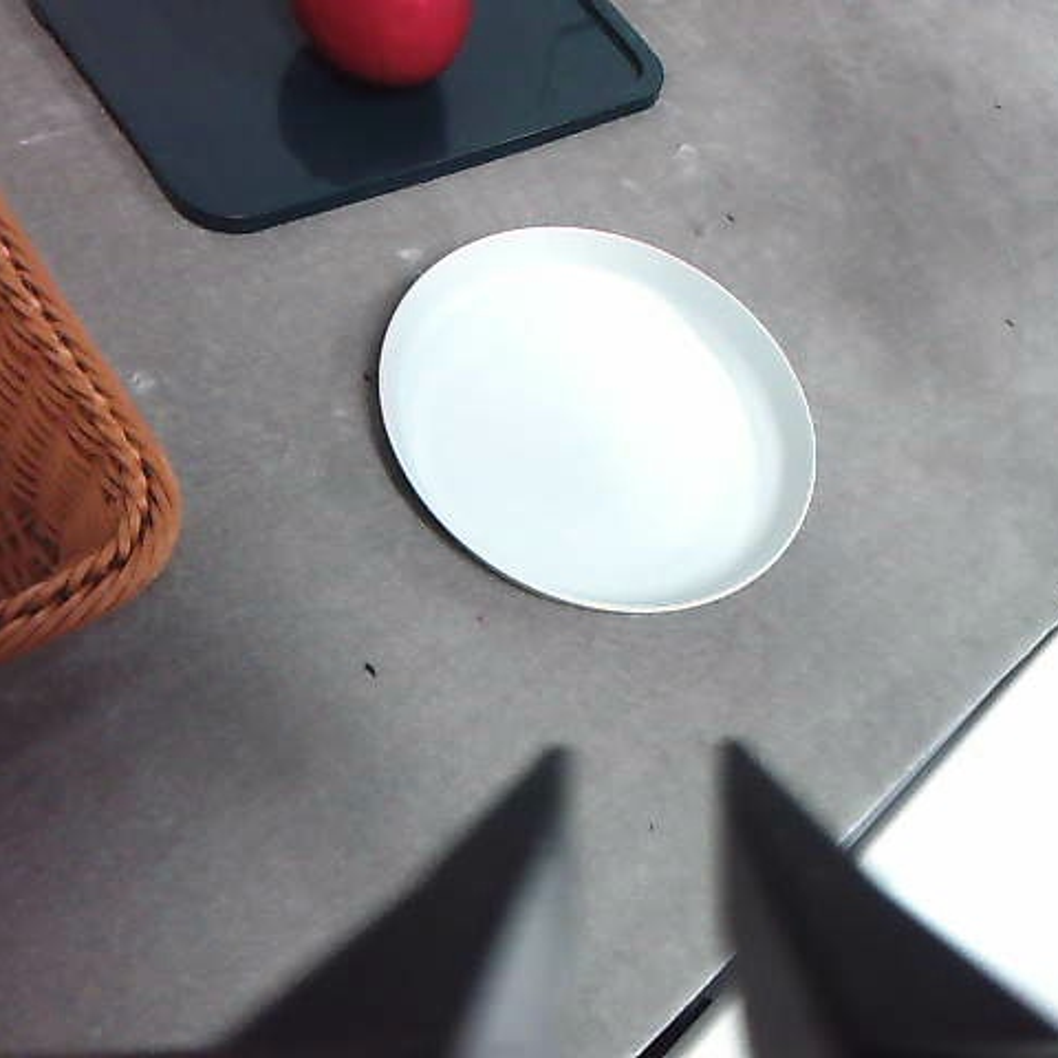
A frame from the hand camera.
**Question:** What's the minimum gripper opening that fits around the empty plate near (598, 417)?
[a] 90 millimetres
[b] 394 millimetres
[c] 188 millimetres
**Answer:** c

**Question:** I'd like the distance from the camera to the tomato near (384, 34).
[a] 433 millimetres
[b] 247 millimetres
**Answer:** a

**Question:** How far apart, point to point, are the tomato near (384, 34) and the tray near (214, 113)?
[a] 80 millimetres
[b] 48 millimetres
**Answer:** a

